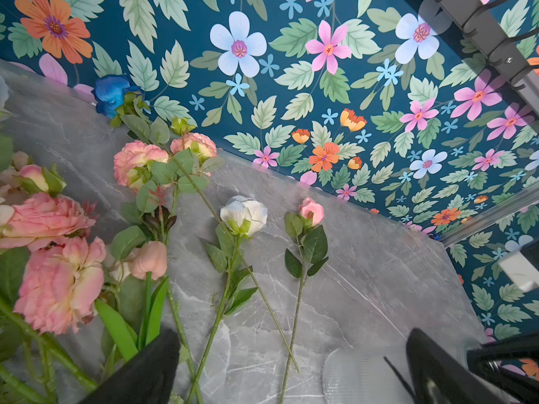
- planar gripper move to the deep blue flower seen at (112, 85) (inches; count right and up as positive): -10.8, +3.4
- tool tip to the close pink rosebud seen at (149, 261) along axis (inches): 5.5
- the pink rose seen at (63, 274) side relative to gripper (left/right): left
